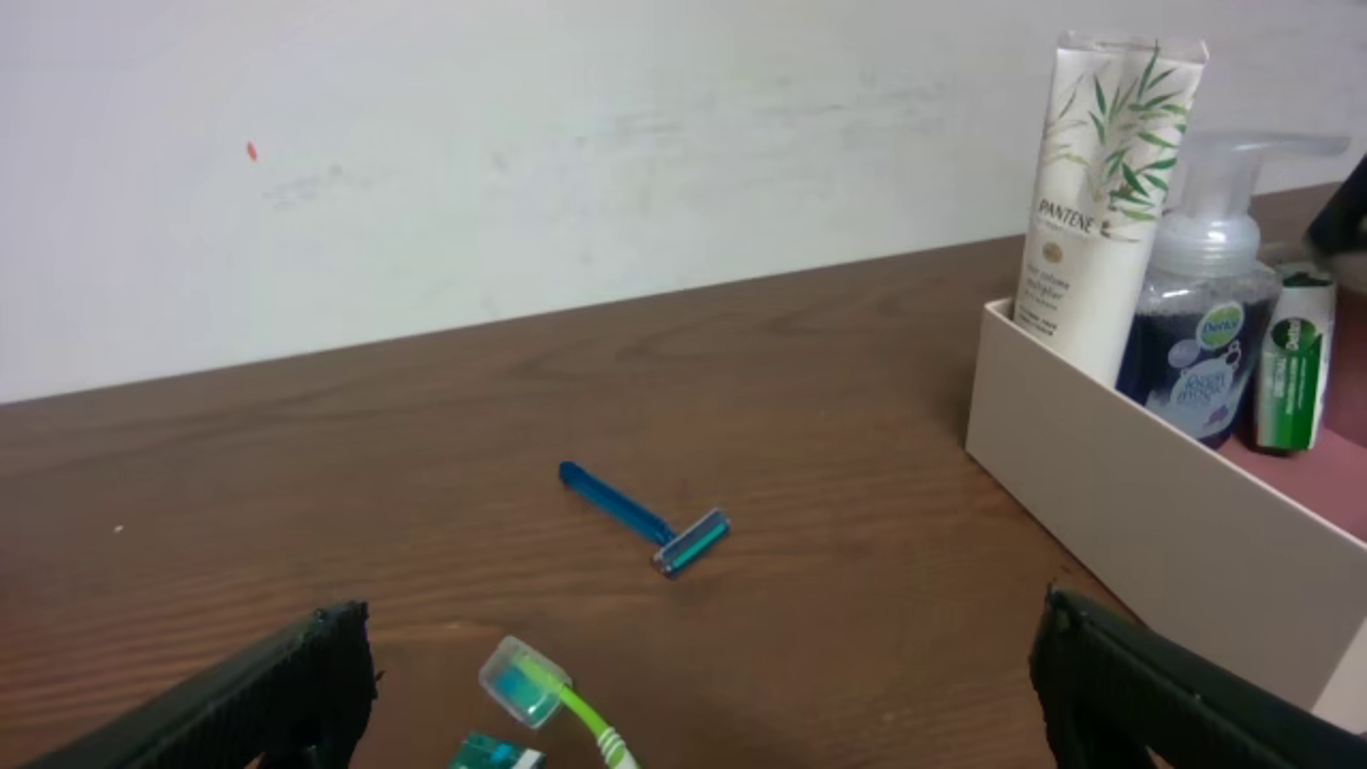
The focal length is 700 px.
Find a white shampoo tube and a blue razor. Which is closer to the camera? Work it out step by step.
White shampoo tube: pixel (1126, 77), depth ≈ 26.1 cm
Blue razor: pixel (686, 545), depth ≈ 33.7 cm
Depths: 26.1 < 33.7
Closer to the camera: white shampoo tube
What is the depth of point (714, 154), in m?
0.57
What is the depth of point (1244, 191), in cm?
30.4
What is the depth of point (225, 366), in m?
0.58
